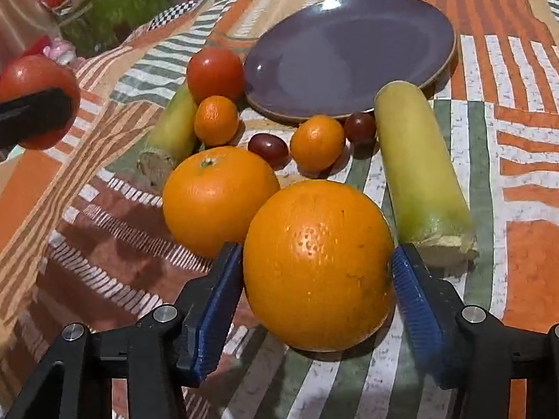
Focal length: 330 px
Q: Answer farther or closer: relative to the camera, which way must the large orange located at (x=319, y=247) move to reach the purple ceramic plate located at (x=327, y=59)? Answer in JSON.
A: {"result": "farther"}
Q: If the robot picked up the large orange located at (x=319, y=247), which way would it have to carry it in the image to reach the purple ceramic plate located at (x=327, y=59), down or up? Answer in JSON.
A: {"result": "up"}
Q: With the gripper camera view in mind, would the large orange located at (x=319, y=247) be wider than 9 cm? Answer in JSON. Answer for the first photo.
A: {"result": false}
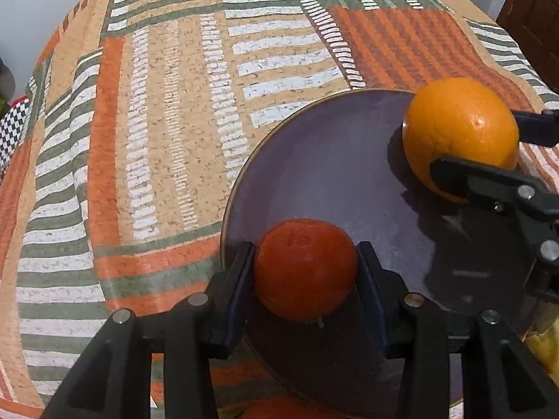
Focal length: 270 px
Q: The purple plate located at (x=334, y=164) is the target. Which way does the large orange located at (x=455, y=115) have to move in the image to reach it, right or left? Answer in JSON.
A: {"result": "left"}
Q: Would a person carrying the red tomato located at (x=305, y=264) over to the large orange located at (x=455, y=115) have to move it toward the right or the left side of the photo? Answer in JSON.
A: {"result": "right"}
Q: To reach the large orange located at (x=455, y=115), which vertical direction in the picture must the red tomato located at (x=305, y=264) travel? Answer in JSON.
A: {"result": "up"}
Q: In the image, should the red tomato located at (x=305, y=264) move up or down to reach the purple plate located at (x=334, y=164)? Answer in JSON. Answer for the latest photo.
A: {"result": "up"}
